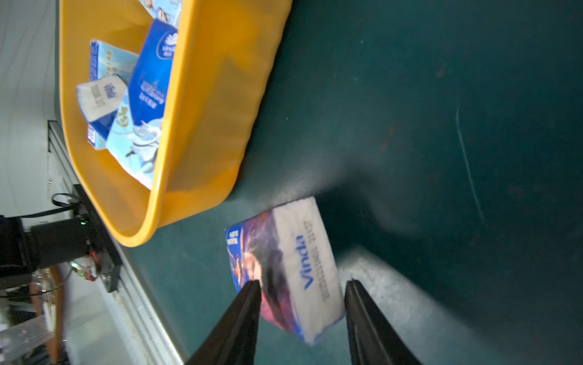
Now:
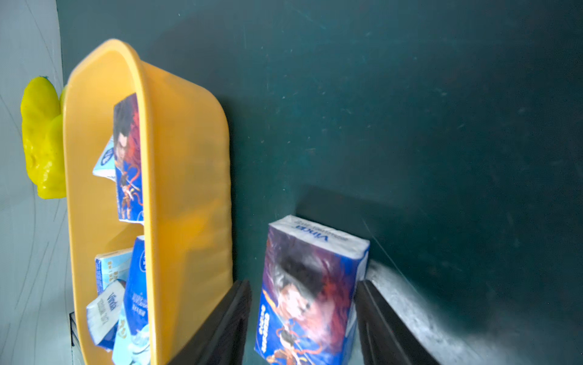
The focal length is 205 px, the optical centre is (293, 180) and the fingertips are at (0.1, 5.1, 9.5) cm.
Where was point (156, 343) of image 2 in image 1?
[167, 146]
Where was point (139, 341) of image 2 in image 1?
[143, 133]
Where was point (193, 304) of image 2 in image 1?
[211, 128]
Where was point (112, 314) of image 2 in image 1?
[110, 102]
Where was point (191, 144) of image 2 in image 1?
out of view
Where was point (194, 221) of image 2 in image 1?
[241, 23]
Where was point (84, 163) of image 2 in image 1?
out of view
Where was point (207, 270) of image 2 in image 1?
[235, 97]
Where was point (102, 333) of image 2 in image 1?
[96, 114]
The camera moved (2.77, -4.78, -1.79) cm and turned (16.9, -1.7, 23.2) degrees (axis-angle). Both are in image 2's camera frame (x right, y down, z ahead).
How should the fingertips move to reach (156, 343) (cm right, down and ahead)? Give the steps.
Same point in image 1: (167, 146)
Lens distortion: small, but non-square pixels can throw off triangulation
Estimated depth: about 10.9 cm
Right of the camera: about -7.4 cm
Down from the camera: about 8.1 cm
From the fingertips = (right, down, depth) - fingertips = (-7.4, 8.1, 10.9) - (0.1, 5.1, 9.5) = (-7.5, 3.0, 1.4) cm
Would the fingertips close on that exact spot? no
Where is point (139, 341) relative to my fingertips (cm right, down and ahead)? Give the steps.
Same point in image 1: (143, 133)
Lens distortion: small, but non-square pixels can throw off triangulation
Estimated depth: about 12.4 cm
Right of the camera: about -9.4 cm
Down from the camera: about 9.1 cm
From the fingertips = (right, down, depth) - fingertips = (-9.4, 9.1, 12.4) - (0.1, 5.1, 9.5) = (-9.5, 4.0, 2.9) cm
Would the fingertips close on that exact spot? no
